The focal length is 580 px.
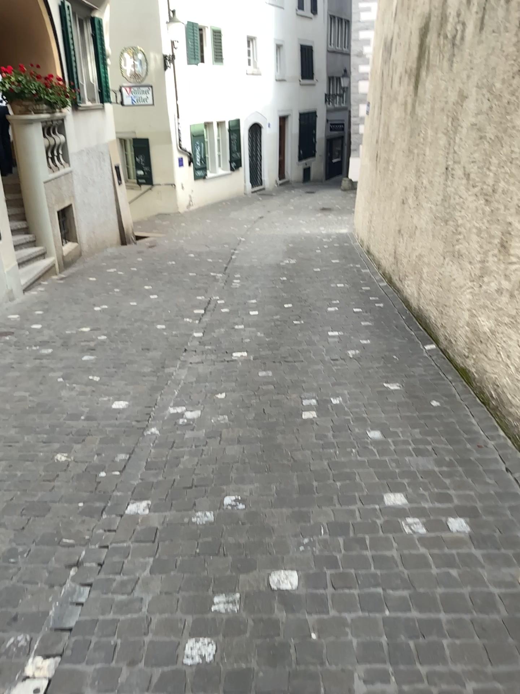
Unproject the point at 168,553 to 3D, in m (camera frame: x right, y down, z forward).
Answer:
(-0.36, 0.85, 2.30)

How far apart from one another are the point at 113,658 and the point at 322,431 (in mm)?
1820

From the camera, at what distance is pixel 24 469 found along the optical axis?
2.99m

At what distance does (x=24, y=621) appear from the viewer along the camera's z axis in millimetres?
1956

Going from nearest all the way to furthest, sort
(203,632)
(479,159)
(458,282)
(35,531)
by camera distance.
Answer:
(203,632) → (35,531) → (479,159) → (458,282)

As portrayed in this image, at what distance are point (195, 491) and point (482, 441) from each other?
157 centimetres

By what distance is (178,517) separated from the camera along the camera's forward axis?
2541mm

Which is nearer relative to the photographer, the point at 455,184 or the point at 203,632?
the point at 203,632

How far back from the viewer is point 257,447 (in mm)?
3174

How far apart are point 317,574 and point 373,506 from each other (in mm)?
528

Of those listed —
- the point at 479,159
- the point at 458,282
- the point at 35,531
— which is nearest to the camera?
the point at 35,531

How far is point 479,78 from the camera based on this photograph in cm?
372

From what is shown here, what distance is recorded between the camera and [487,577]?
2.08 meters

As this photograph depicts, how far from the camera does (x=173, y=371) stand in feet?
14.6

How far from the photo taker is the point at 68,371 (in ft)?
14.7

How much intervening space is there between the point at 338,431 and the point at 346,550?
113cm

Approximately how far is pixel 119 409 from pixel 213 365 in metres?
0.98

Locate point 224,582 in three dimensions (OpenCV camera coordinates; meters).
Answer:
(-0.12, 0.89, 2.11)

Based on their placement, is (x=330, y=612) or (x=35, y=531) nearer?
(x=330, y=612)

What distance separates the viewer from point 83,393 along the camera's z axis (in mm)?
4039

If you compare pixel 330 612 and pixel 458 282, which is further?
pixel 458 282

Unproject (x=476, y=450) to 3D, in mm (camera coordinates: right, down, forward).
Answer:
(1150, 584, 3041)

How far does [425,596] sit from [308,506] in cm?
69
